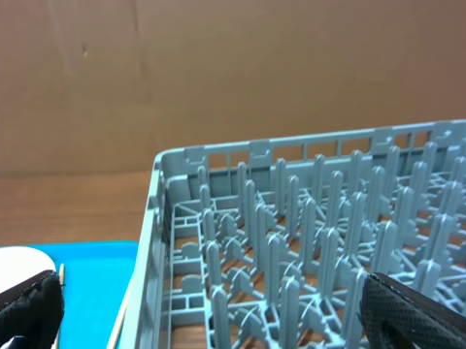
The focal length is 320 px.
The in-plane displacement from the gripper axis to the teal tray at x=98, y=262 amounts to 0.144 metres to the left and 0.197 metres down.
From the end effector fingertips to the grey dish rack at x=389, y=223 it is 0.237 metres.
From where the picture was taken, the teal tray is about 0.397 metres away.
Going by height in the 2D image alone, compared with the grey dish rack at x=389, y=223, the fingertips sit lower.
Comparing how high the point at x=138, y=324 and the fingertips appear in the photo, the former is lower.
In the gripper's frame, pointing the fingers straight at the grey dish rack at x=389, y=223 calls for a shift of 0.155 metres to the right and 0.082 metres down.
